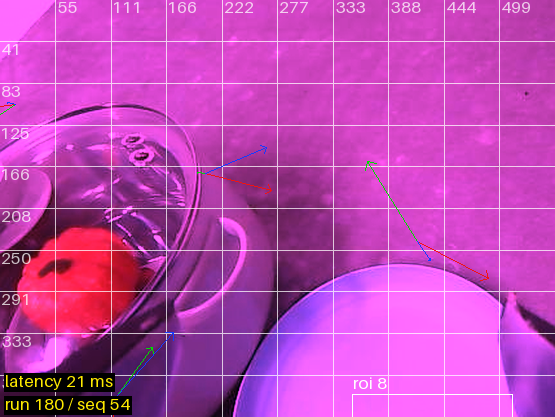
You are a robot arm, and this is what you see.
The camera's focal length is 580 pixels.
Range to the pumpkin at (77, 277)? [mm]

I'd say 410 mm.

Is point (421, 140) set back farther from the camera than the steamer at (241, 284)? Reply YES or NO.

YES

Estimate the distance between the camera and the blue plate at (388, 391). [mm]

It's roughly 381 mm from the lens.

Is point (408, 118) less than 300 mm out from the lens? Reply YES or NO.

NO

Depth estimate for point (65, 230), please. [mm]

Roughly 493 mm.

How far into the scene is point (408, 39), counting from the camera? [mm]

593 mm, roughly.

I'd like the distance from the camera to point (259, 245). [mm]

Approximately 423 mm.

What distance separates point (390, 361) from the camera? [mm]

Maybe 393 mm.

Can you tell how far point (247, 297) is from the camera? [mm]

Its depth is about 393 mm.

